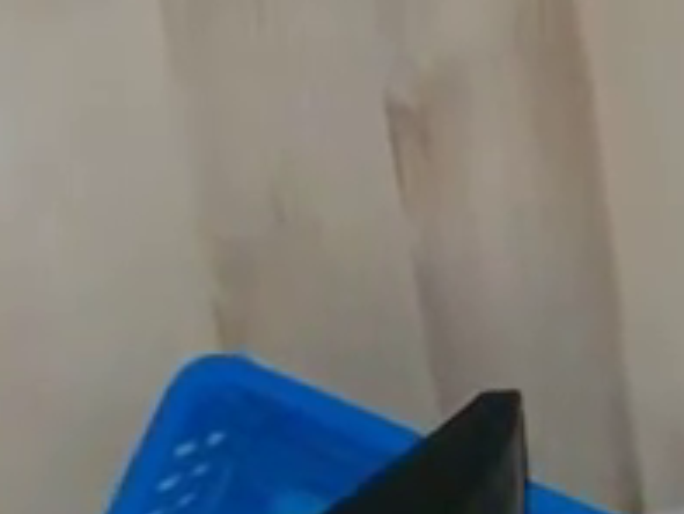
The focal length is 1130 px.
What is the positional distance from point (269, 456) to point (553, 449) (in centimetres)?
6.7

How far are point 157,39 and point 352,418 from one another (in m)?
0.10

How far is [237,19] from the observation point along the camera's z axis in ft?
0.89

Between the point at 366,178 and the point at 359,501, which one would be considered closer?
the point at 359,501

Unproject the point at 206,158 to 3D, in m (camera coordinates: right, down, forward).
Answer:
(-0.029, -0.023, 0.272)

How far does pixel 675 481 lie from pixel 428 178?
9.8 cm

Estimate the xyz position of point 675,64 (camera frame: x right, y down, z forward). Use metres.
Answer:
(0.084, -0.049, 0.276)

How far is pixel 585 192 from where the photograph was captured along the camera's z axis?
275mm

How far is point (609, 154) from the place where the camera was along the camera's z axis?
0.28 m

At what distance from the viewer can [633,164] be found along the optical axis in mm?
275

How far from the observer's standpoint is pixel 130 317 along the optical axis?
271mm

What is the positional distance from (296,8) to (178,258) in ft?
0.21

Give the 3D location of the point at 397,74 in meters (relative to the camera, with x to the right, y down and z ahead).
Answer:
(0.014, -0.043, 0.273)

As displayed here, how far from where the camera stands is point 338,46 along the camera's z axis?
0.896 feet

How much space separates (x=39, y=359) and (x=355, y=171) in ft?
0.26

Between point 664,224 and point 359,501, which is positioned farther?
point 664,224

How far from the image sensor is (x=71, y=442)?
0.887 feet

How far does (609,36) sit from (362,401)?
108 millimetres

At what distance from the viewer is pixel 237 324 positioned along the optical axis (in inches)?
10.70

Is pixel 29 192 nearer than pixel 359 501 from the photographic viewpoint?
No

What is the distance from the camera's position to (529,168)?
0.900ft
